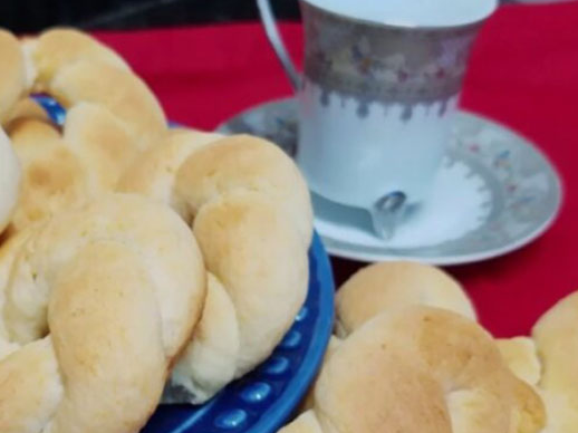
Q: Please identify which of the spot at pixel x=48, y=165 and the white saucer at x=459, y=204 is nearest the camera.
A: spot at pixel x=48, y=165
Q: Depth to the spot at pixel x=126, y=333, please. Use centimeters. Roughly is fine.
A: 35
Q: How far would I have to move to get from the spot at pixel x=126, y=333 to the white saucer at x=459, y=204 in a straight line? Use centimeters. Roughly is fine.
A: 22
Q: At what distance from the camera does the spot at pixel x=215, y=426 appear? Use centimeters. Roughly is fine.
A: 37
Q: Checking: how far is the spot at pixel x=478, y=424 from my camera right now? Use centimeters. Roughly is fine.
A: 36
